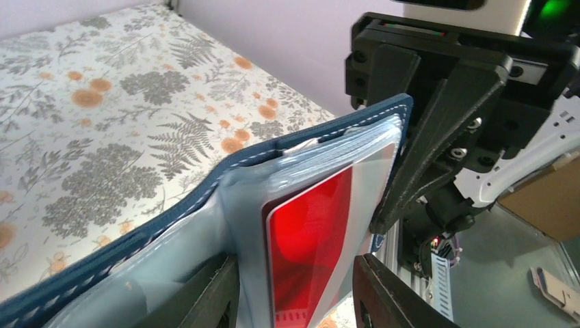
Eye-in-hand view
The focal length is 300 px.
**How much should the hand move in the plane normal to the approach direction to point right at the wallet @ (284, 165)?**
Left: 0.3 centimeters, up: 3.8 centimeters

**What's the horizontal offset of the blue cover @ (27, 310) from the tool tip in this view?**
Left: 5.0 centimeters

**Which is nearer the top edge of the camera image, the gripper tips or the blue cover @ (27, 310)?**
The gripper tips

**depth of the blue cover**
Approximately 5.4 centimeters

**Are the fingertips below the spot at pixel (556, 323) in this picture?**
No

